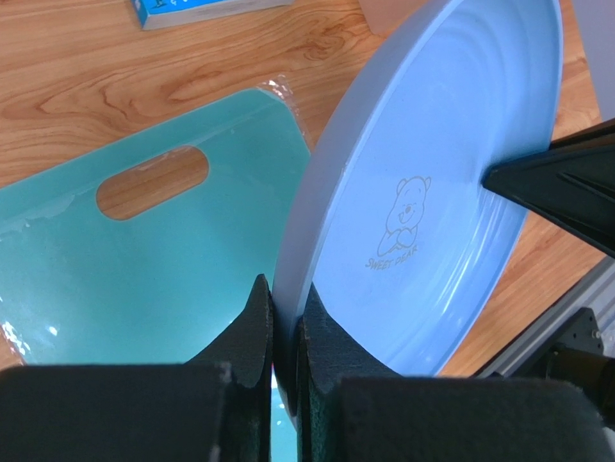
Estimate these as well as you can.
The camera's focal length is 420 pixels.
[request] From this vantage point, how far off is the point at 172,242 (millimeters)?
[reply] 298 millimeters
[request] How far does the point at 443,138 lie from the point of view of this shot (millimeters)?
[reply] 177 millimeters
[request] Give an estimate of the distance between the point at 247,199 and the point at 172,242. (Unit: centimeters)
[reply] 6.7 centimeters
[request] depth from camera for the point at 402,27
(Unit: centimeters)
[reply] 11.2 centimeters
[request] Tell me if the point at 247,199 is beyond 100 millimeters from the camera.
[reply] yes
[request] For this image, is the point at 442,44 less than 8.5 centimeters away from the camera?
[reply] no
